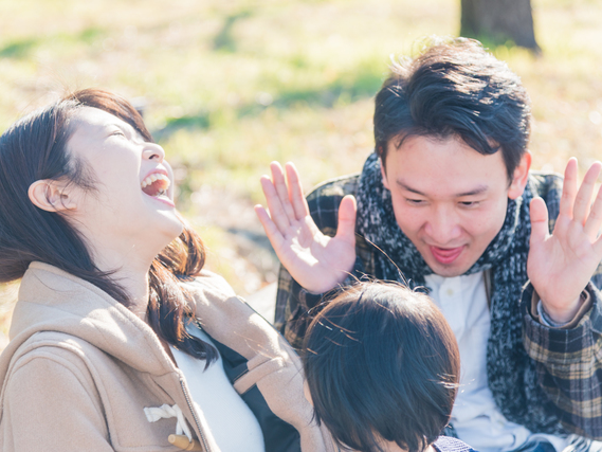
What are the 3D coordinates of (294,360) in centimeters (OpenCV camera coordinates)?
(-2, 47, 205)

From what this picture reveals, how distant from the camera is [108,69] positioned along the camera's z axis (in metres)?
7.89

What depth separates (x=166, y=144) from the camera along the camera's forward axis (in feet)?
18.6

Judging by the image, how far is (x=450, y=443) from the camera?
1.82 m

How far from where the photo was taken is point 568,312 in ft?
6.76

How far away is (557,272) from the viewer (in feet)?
6.66

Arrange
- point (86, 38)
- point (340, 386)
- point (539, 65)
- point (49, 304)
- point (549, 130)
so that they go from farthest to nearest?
point (86, 38) → point (539, 65) → point (549, 130) → point (49, 304) → point (340, 386)

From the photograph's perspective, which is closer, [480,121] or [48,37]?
[480,121]

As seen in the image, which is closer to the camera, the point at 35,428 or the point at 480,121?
the point at 35,428

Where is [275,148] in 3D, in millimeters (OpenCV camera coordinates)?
(-245, -745, 5690)

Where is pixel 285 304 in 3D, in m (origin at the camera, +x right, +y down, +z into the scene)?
(-0.07, 0.34, 2.59)

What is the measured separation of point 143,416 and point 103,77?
6.59m

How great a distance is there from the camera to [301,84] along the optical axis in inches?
293

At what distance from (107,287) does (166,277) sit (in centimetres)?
26

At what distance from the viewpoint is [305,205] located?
2.37m

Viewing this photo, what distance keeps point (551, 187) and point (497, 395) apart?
89 cm

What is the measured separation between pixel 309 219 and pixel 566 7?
11.9 metres

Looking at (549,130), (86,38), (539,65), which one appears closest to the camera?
(549,130)

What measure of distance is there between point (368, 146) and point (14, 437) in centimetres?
477

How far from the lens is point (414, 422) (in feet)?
4.70

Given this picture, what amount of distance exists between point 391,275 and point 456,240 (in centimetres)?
36

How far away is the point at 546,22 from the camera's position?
1057 cm

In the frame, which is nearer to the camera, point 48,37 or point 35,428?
point 35,428
